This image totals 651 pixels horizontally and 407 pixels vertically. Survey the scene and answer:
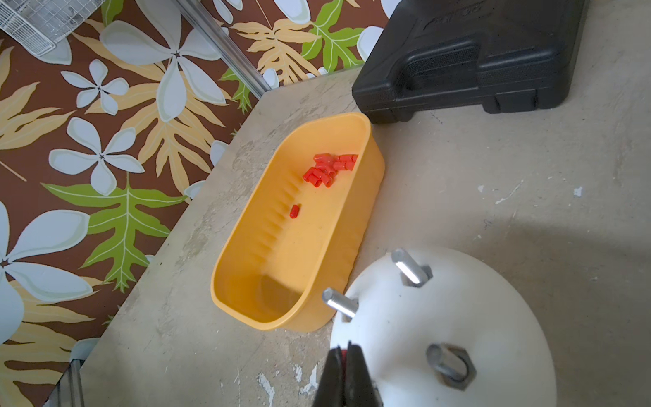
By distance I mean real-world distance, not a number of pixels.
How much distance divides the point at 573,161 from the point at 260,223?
34.0 centimetres

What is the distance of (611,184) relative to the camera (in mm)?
199

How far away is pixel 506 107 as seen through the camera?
0.893 ft

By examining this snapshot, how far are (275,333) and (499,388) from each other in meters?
0.258

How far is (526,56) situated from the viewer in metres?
0.229

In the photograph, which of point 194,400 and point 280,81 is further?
point 280,81

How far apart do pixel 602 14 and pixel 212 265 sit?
0.590 meters

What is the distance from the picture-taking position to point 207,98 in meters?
0.734

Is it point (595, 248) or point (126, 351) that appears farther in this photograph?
point (126, 351)

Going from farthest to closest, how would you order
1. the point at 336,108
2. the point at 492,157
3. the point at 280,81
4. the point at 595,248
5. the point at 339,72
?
1. the point at 280,81
2. the point at 339,72
3. the point at 336,108
4. the point at 492,157
5. the point at 595,248

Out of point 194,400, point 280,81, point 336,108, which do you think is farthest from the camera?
point 280,81

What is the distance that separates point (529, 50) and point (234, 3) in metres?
0.604

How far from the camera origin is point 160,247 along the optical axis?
0.697 meters

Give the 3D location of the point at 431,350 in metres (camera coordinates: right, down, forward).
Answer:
(0.044, 0.056, 0.112)

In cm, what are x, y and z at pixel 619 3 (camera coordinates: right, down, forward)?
(30.4, -19.3, 27.2)

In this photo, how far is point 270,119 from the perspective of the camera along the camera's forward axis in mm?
654

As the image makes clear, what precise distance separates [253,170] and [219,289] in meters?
0.292

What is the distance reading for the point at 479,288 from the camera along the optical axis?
12.8 cm

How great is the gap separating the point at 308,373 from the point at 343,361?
0.217 m

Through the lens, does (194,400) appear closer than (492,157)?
No

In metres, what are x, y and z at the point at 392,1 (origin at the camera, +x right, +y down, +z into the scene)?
(0.108, -0.302, 0.443)

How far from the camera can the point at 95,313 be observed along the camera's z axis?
0.624m

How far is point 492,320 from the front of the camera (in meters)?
0.119
